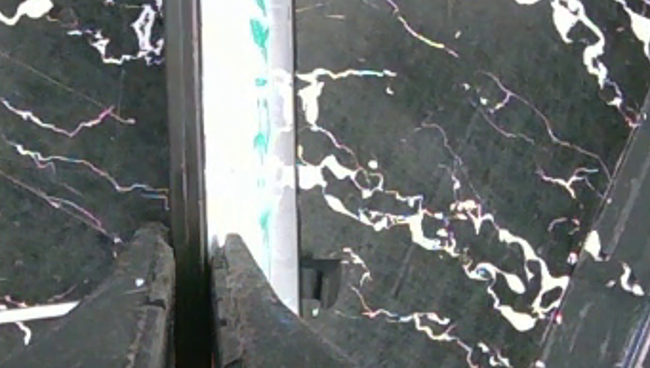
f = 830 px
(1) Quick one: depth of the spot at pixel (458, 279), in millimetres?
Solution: 423 mm
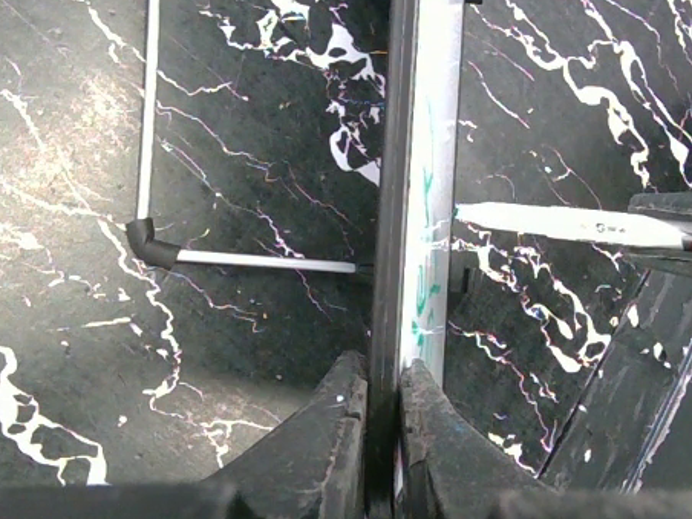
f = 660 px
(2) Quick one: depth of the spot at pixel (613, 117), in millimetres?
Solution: 419 mm
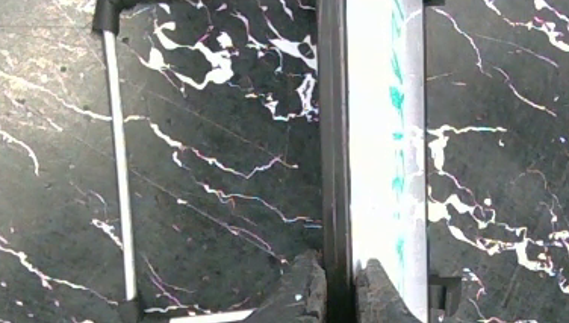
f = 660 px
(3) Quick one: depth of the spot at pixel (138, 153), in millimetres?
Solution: 306 mm
